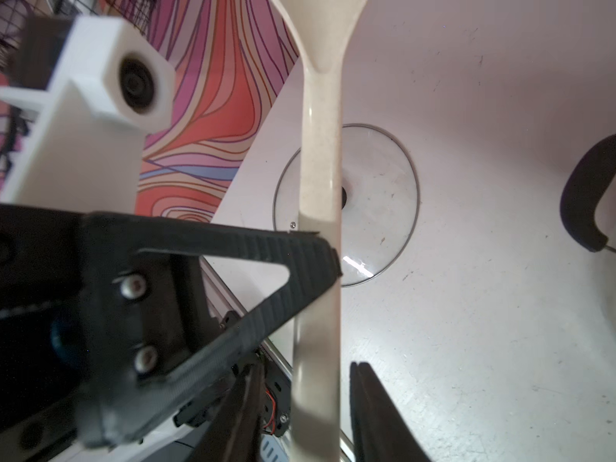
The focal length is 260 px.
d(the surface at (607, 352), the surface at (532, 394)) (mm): 78
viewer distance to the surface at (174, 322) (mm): 94
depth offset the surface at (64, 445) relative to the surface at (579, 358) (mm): -169
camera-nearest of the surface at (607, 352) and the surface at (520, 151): surface at (607, 352)
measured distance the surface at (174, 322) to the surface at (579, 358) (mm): 372
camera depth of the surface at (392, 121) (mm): 394
